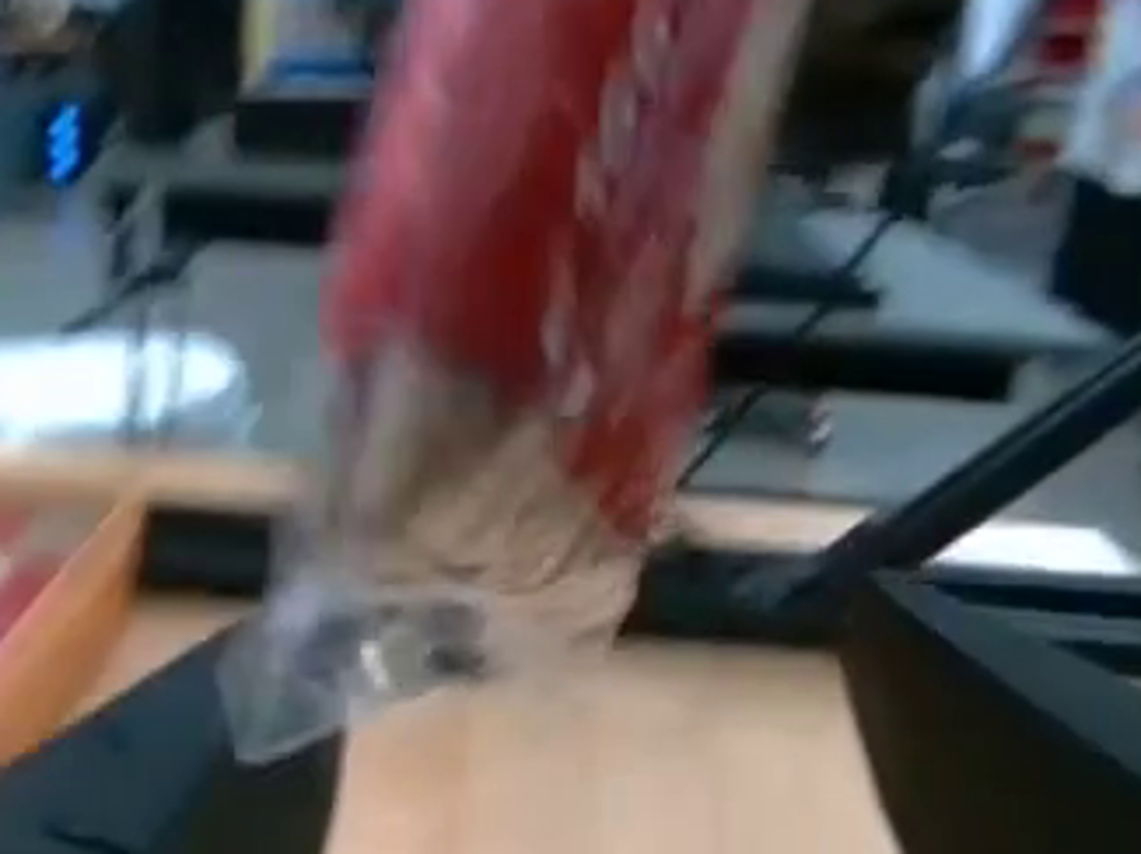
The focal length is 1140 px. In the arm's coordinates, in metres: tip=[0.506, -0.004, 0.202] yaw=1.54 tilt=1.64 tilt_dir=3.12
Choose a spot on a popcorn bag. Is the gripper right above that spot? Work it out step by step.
Popcorn bag: pixel (544, 215)
Where the gripper would land: below the image
Gap right in the image ≈ -0.009 m
Gap up in the image ≈ -0.012 m (measured in the arm's xy plane; from this camera angle, the point appears above the landing spot)
Image right, in the arm's axes = (cos(yaw), sin(yaw)) = (cos(1.54), sin(1.54)) = (0.031, 1.000)
Image up, in the arm's axes = (-sin(yaw), cos(yaw)) = (-1.000, 0.031)
Move = gap right * image right + gap up * image up = -0.009 * (0.031, 1.000) + (-0.012) * (-1.000, 0.031) = (0.012, -0.009) m
New position = tip + move = (0.506, -0.004) + (0.012, -0.009) = (0.518, -0.013) m
Length of the move = sqrt(0.012^2 + (-0.009)^2) = 0.015 m
Lined up (within 0.02 m)? 0.015 < 0.02, so yes
